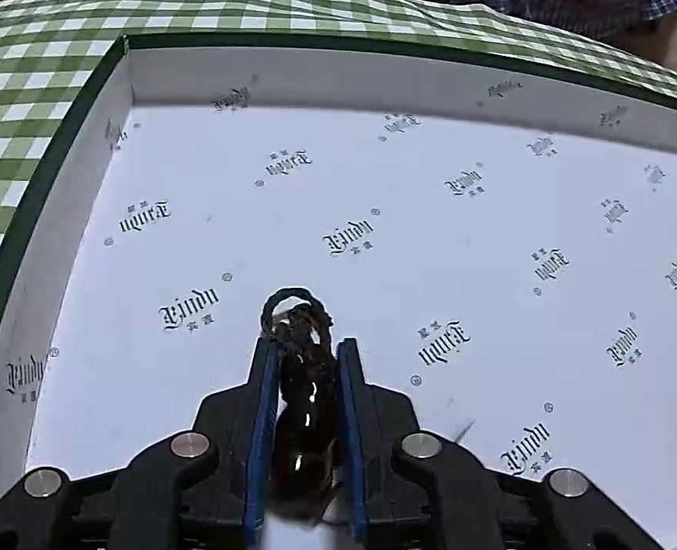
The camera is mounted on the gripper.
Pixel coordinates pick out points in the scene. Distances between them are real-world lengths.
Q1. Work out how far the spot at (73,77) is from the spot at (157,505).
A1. Around 23.1 cm.

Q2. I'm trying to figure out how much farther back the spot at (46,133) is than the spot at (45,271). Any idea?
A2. Around 5.8 cm.

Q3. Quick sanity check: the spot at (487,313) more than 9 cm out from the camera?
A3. Yes.

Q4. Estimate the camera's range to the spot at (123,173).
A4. Around 17.2 cm.

